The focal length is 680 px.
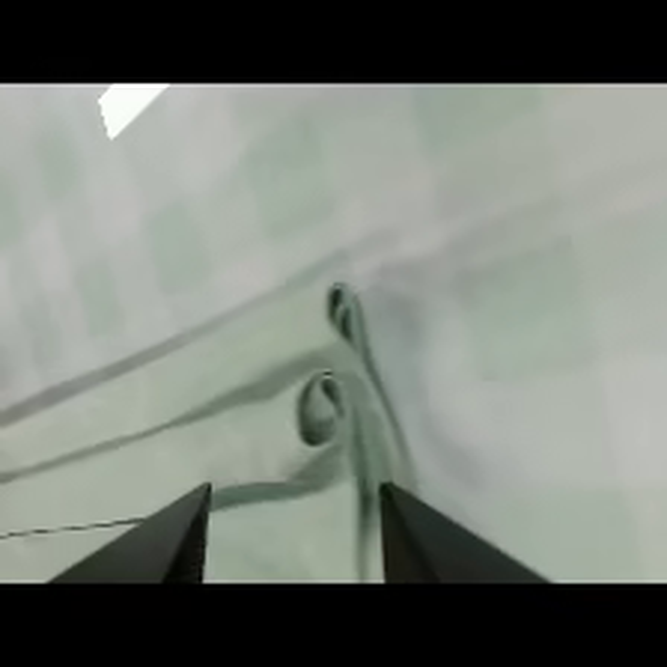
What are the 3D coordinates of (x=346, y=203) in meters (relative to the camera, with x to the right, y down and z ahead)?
(0.021, -0.061, 0.250)

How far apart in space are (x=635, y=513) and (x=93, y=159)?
0.289 m

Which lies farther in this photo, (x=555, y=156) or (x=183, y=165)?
(x=183, y=165)

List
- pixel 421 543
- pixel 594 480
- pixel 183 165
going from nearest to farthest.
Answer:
pixel 421 543 → pixel 594 480 → pixel 183 165

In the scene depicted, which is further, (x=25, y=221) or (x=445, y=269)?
(x=25, y=221)

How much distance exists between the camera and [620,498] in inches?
8.35

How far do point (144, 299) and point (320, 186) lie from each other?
130mm

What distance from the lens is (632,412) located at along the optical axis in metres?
0.202

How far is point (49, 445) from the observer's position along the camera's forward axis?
1.525ft

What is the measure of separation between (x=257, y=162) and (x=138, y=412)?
0.169 meters

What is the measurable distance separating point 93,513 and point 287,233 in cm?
26.5

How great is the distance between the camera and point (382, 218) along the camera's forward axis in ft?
0.791

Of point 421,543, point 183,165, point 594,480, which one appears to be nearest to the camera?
point 421,543

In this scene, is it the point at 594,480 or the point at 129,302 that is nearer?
the point at 594,480

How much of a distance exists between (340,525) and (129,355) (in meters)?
0.152

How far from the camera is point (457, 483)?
251mm

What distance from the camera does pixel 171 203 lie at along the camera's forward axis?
314mm

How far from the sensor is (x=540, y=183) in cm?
20.1

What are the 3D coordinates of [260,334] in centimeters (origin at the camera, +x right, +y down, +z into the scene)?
(-1.3, -1.6, 29.9)

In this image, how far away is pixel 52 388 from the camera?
0.441m

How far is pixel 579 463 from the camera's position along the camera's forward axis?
0.715ft

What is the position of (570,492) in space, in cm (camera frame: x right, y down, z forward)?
(9.1, 4.0, 22.3)

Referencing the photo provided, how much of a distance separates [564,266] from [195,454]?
0.214 metres
